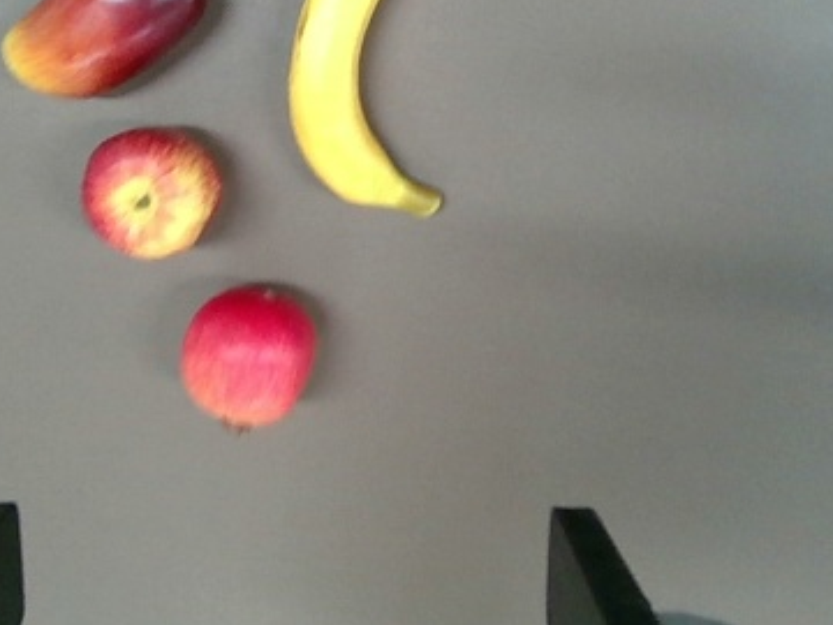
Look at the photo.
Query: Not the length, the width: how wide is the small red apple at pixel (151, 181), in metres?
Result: roughly 0.075 metres
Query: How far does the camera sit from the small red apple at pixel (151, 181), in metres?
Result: roughly 0.483 metres
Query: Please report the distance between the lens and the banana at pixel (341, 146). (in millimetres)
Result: roughly 494 millimetres
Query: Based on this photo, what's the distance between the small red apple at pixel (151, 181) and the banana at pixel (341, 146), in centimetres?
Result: roughly 10.4 centimetres
